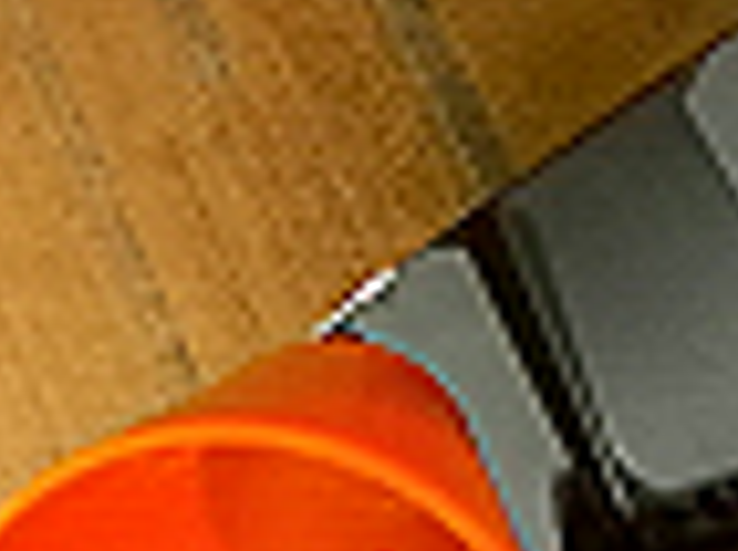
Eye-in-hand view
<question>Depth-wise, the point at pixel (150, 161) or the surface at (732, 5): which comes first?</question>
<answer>the surface at (732, 5)</answer>
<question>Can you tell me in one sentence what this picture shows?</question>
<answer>A blurry close-up shows the rim of a bright orange, round, open container beside a wood-grain surface, with grey and black parts on the right.</answer>
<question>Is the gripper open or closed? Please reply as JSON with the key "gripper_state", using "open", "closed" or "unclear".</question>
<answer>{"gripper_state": "unclear"}</answer>
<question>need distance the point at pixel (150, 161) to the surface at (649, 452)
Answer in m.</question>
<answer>The distance is about 0.884 meters.</answer>
